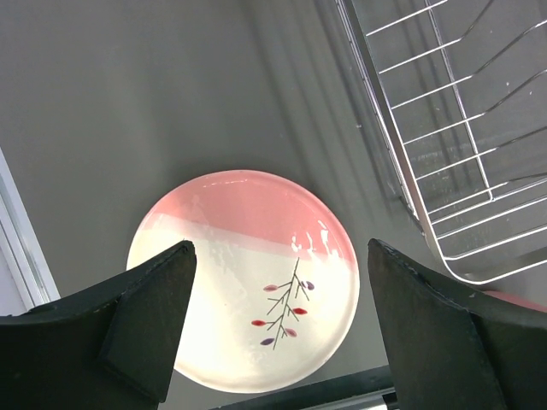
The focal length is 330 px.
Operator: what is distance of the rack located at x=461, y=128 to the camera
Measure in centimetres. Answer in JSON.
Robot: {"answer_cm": 28.5}
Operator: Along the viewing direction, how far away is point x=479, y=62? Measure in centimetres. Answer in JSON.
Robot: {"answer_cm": 27.7}
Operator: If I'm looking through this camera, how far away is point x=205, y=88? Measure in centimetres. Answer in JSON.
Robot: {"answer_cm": 28.8}
